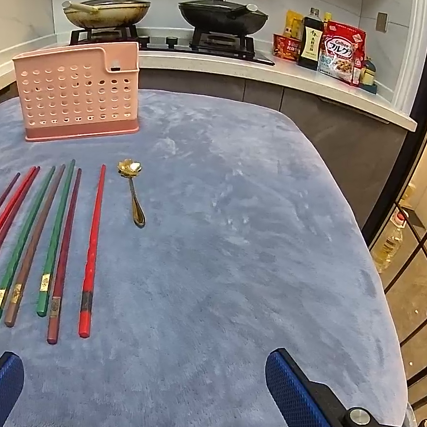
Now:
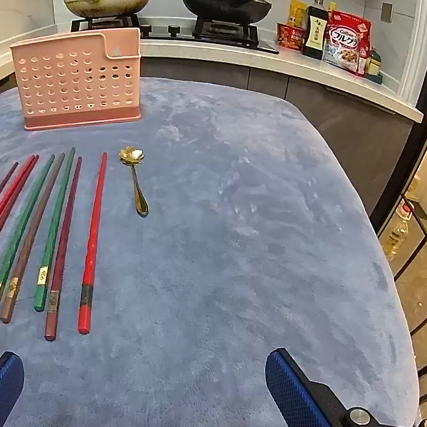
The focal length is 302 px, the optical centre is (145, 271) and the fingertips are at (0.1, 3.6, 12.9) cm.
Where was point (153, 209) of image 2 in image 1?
[150, 220]
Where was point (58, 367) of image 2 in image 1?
[59, 368]
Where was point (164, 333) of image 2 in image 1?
[159, 337]
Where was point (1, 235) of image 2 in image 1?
[5, 243]
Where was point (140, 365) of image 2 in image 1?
[137, 366]
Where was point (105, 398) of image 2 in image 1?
[104, 397]
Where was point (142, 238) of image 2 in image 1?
[139, 247]
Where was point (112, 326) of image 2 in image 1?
[110, 330]
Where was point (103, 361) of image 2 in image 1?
[102, 363]
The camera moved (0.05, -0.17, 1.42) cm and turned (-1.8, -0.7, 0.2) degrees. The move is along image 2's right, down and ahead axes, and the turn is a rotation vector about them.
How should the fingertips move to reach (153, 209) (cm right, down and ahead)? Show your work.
Match in image 1: (150, 220)
Lens distortion: small
Without the rotation = (150, 220) rotated by (1.8, 0.7, -0.2) degrees = (154, 210)
Shift in x = 154 - 153 = 1 px, too small to triangulate
Depth ≈ 29.0 cm
Right of the camera = (x - centre x) × depth / focal length = (153 - 145) × 29.0 / 302 = 0.8 cm
Down from the camera = (y - centre y) × depth / focal length = (209 - 271) × 29.0 / 302 = -6.0 cm
Offset = (right, down, depth) - fingertips = (0.8, -6.0, 29.0) - (0.1, 3.6, 12.9) = (0.7, -9.6, 16.1) cm
Between the fingers? no
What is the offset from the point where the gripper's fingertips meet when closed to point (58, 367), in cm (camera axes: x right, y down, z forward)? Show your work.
Match in image 1: (59, 368)
Lens distortion: too large to triangulate
Depth ≈ 19.2 cm
Right of the camera ≈ -5.9 cm
Down from the camera ≈ 6.6 cm
Offset = (right, down, depth) - fingertips = (-5.9, 6.6, 19.2) - (0.1, 3.6, 12.9) = (-6.0, 3.0, 6.3) cm
Between the fingers? no
